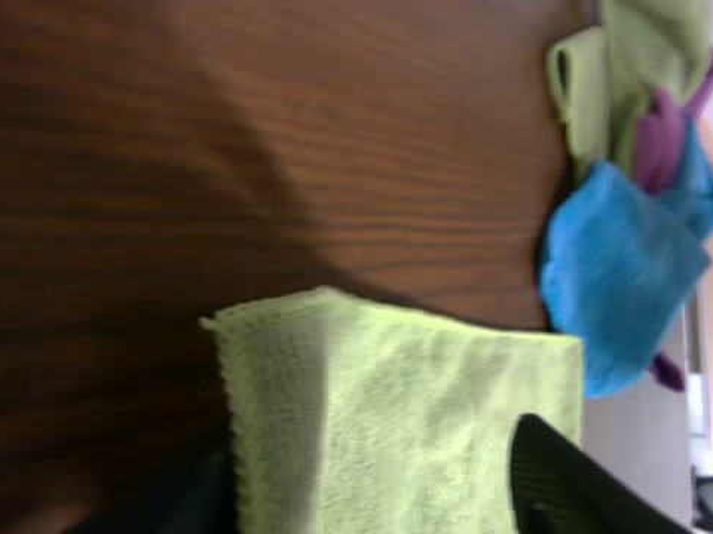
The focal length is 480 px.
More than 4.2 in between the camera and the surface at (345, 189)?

yes

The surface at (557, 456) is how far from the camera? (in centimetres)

7.2

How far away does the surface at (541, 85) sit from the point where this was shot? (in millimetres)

308

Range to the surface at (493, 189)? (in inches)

9.7

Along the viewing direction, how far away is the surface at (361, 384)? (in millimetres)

154

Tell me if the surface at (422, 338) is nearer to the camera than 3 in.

no

